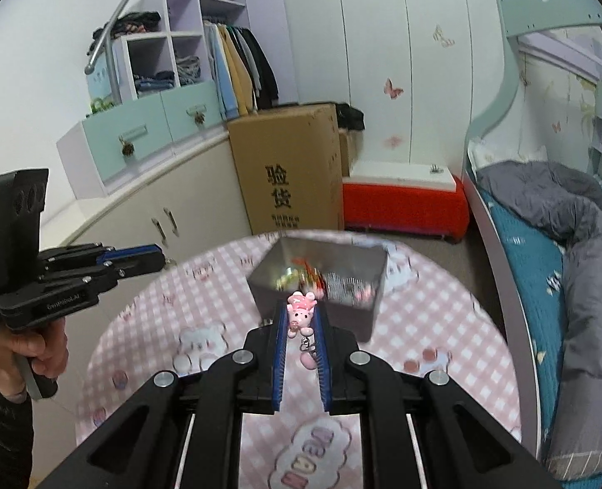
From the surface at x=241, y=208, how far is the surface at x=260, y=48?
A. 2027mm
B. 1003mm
B.
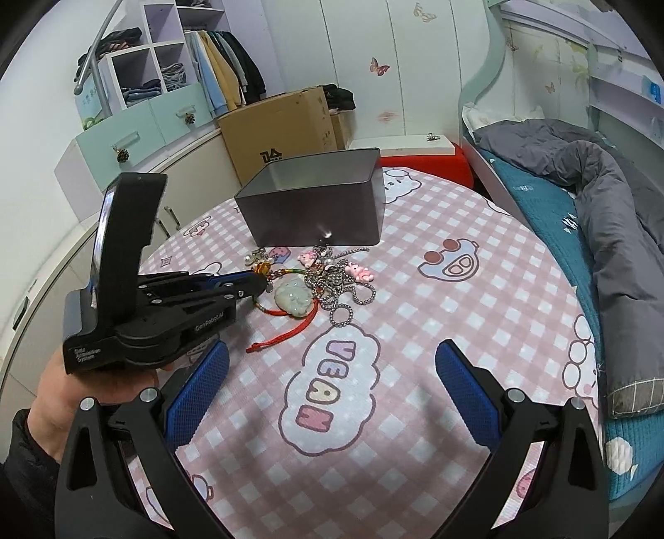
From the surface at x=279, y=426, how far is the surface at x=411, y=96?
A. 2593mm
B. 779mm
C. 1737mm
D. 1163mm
C.
